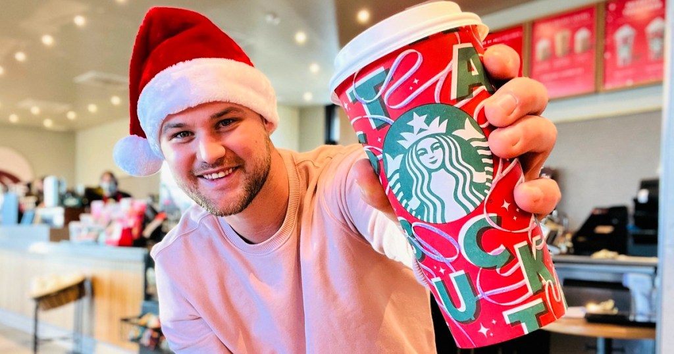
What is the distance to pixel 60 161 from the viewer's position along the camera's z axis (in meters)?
10.7

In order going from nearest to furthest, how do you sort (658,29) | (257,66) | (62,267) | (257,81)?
1. (257,81)
2. (658,29)
3. (62,267)
4. (257,66)

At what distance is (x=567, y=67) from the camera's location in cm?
345

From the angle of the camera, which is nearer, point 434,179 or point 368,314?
point 434,179

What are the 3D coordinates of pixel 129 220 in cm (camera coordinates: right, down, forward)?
(-158, 33, 350)

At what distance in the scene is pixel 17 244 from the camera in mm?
4836

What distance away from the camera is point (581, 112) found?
3453mm

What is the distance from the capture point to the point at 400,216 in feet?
1.65

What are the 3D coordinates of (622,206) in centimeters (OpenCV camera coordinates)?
(159, 17, 256)

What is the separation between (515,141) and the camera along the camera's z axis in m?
0.45

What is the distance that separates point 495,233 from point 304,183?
0.50 meters

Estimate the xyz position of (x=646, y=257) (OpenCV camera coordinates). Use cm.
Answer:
(162, 42, 240)

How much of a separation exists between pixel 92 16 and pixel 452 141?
15.8 ft

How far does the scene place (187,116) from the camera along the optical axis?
81 centimetres

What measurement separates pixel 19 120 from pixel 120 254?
780 cm

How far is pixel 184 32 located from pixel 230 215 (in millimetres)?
352

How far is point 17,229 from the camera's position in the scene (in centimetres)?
485

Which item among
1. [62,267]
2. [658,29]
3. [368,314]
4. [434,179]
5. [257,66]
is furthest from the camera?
[257,66]

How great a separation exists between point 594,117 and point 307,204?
325 centimetres

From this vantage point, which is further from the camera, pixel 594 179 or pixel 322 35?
pixel 322 35

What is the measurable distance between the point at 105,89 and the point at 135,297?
455cm

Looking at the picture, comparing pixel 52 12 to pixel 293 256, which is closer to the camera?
pixel 293 256

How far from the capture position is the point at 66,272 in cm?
413
